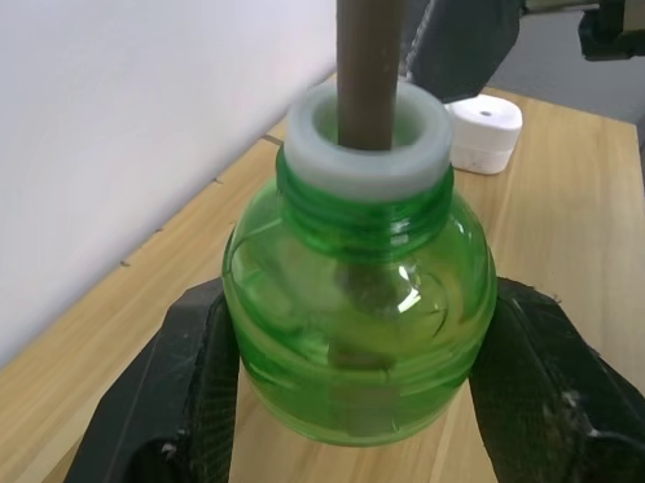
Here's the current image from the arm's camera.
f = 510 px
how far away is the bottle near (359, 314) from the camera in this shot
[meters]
~0.068 m

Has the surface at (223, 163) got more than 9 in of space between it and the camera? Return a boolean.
true

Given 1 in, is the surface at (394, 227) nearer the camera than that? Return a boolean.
false

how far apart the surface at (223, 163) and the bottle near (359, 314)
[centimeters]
~32.7 cm

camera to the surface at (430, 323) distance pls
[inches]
~2.8 in

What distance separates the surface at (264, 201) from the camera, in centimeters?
~7.3 cm

